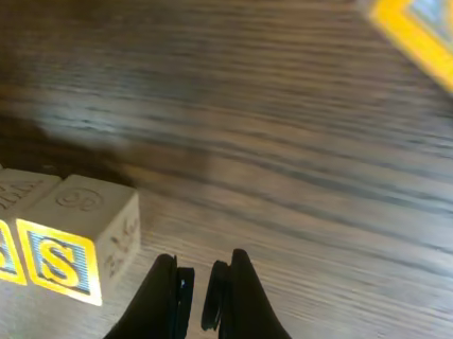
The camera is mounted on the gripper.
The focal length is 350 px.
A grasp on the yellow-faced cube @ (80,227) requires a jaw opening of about 0.045 m.
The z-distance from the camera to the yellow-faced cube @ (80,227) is 0.110 m.
